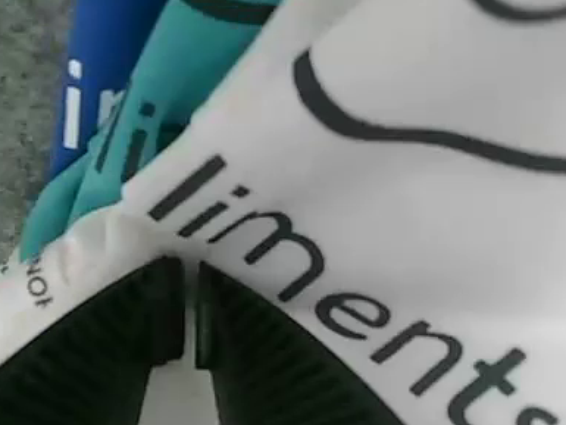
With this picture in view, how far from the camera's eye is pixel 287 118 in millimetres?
111

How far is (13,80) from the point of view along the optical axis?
0.472ft

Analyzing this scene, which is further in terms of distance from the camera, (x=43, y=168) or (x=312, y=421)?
(x=43, y=168)

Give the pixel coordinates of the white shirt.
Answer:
[450, 156]

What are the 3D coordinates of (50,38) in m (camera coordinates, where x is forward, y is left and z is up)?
(0.139, 0.051, 0.038)

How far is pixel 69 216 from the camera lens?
0.412 ft

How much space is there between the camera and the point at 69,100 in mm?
118

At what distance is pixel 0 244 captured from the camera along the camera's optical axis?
0.166m

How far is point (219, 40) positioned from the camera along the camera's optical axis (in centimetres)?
10.9

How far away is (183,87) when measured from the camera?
0.114 m

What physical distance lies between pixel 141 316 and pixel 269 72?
47mm

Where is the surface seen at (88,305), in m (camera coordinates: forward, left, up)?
(0.111, 0.033, -0.016)

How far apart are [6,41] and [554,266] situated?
0.118 m

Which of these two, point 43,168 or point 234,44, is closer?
point 234,44

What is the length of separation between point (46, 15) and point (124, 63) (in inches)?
1.38

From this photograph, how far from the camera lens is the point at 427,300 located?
12.3cm

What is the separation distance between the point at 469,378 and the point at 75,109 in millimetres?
87
